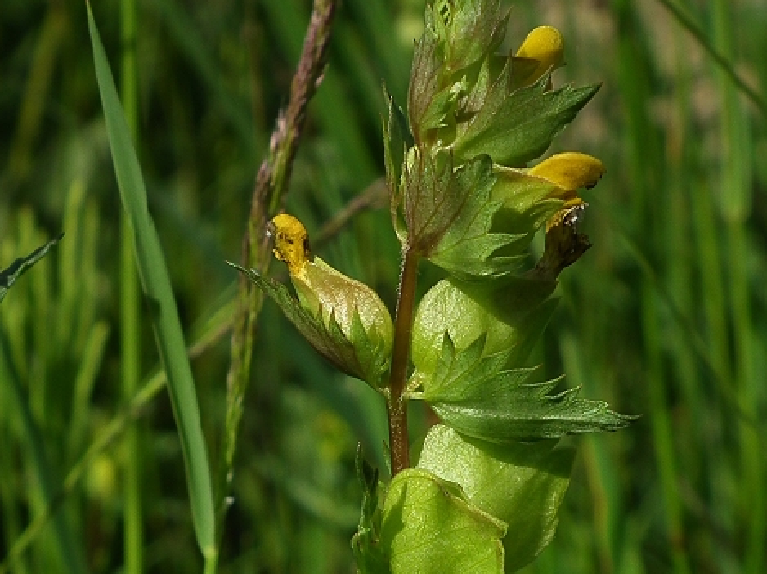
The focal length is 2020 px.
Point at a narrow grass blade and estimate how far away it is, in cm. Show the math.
Location: (161, 298)
Edges: (87, 4), (215, 543)
Apparent size = √((215 - 87)² + (543 - 4)²) = 554 px
True size ≈ 5.9 cm
Distance from the camera = focal length × true size / apparent size = 2020 × 5.9 / 554 = 21.5 cm
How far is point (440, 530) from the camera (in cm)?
16.9
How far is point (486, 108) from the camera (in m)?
0.171
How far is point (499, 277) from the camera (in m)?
0.173
